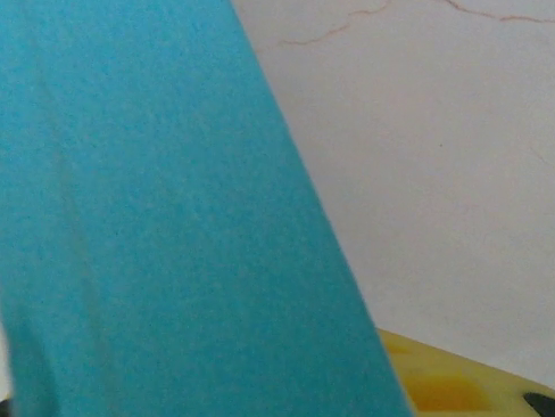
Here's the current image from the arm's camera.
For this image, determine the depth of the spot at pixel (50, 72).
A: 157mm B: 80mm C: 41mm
A
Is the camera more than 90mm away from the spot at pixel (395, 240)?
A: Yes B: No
A
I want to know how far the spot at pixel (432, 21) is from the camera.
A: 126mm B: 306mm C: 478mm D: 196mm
D
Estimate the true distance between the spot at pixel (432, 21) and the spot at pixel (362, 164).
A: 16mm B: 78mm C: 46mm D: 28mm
B
